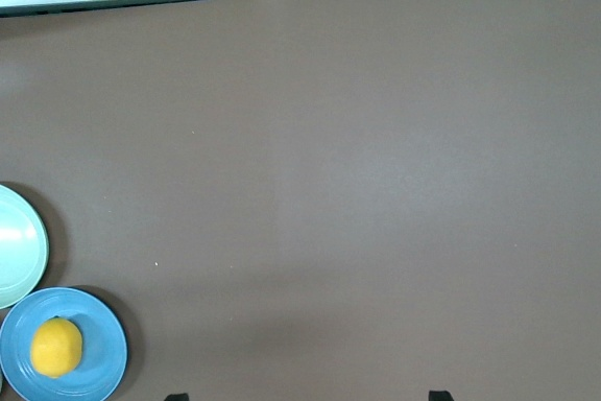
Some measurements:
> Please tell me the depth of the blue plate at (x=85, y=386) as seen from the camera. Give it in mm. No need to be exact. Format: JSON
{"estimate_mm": 635}
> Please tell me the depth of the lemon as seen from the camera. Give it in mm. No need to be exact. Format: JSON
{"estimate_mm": 579}
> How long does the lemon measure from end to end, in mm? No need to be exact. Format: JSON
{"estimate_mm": 87}
